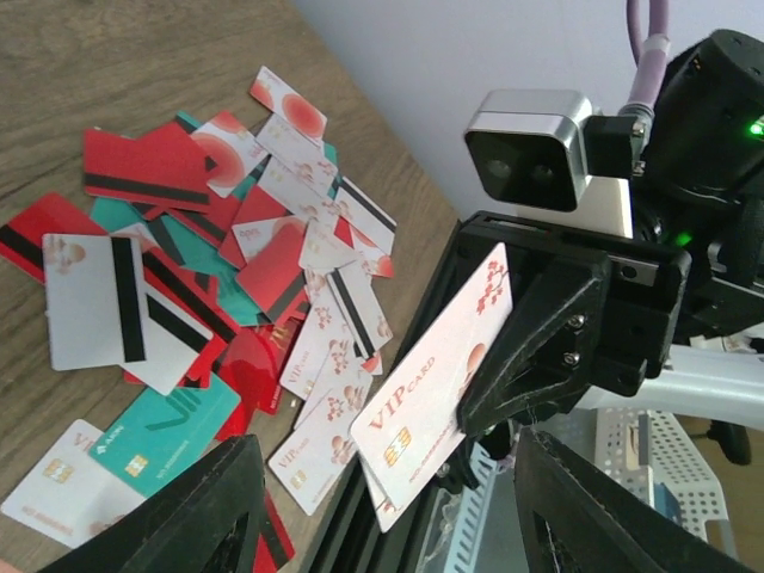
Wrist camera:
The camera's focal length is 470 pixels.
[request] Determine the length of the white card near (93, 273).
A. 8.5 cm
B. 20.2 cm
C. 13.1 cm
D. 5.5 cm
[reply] A.
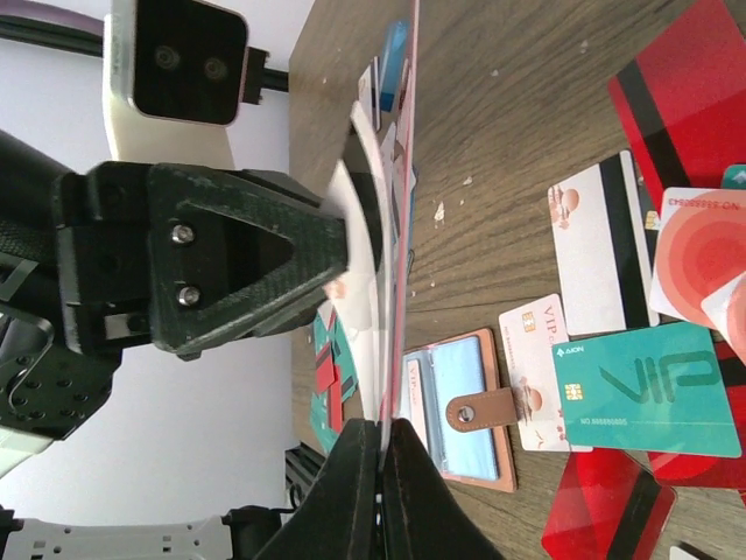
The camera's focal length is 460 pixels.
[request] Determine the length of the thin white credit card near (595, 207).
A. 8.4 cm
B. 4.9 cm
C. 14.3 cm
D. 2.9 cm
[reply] A.
